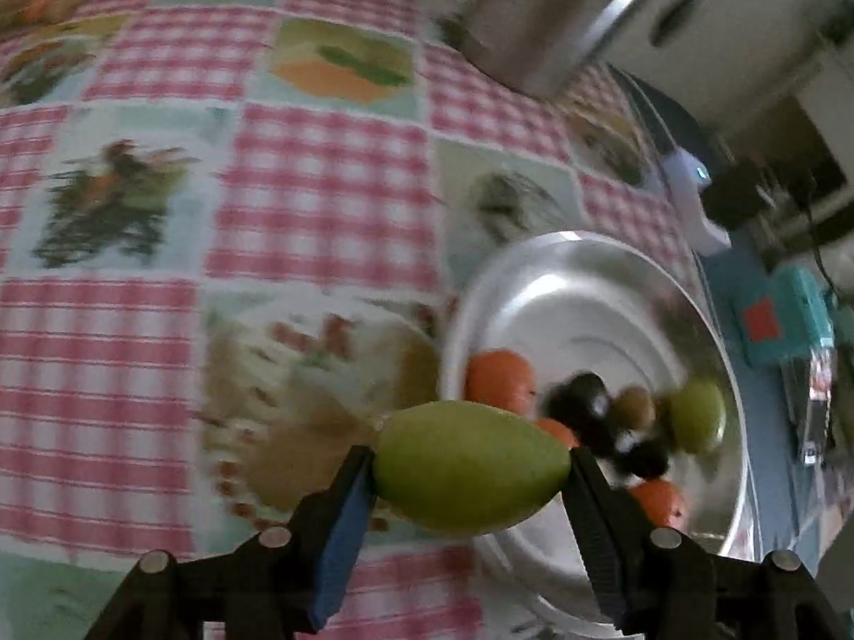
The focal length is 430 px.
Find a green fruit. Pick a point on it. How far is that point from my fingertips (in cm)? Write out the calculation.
Where the fingertips would meet: at (463, 453), depth ≈ 13.1 cm
Green fruit: at (466, 468), depth ≈ 10.0 cm
Ahead = object depth - fingertip depth = 10.0 - 13.1 = -3.1 cm
Right of the fingertips ≈ 0.1 cm
Down from the fingertips ≈ -0.4 cm
Total distance = √(ahead² + right² + down²) = √((-3.1)² + 0.1² + (-0.4)²) = 3.1 cm
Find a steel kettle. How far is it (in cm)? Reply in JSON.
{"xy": [544, 15], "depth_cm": 25.9}
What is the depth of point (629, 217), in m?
0.326
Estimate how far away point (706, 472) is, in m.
0.255
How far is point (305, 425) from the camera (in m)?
0.170
